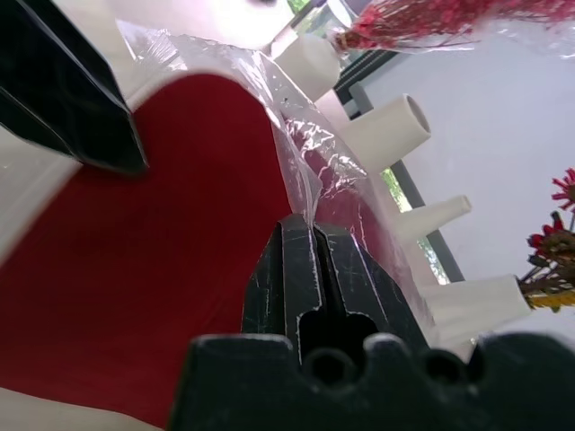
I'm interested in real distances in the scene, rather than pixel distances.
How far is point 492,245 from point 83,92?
70.4cm

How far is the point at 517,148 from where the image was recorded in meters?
0.609

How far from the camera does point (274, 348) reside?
0.060 meters

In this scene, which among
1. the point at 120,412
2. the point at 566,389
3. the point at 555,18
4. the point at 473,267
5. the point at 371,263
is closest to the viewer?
the point at 566,389

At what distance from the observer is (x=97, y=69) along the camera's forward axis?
0.336ft

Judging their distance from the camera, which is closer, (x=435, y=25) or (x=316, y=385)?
(x=316, y=385)

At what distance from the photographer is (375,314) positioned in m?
0.063

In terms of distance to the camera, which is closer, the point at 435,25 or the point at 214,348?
the point at 214,348

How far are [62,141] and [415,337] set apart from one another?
0.354 feet

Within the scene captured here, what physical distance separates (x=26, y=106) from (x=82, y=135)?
0.048ft

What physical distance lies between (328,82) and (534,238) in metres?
0.245

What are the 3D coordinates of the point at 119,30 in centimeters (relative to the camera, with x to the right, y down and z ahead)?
(-13.0, -14.7, 27.9)

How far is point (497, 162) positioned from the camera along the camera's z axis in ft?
2.055

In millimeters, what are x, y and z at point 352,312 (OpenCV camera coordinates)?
(12, 17, 62)

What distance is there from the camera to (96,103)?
0.100 m

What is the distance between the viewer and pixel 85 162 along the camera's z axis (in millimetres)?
109

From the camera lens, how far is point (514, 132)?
61.0cm

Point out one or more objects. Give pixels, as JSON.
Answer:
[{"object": "clear plastic bag", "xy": [296, 170]}]
